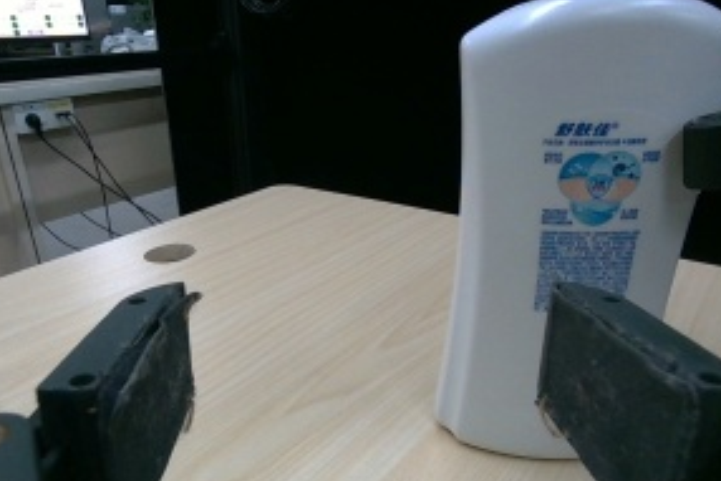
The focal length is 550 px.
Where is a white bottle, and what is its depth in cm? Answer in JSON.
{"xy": [603, 61], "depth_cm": 20.6}
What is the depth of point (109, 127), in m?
1.73
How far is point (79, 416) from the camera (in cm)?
6.6
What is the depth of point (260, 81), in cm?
147.6
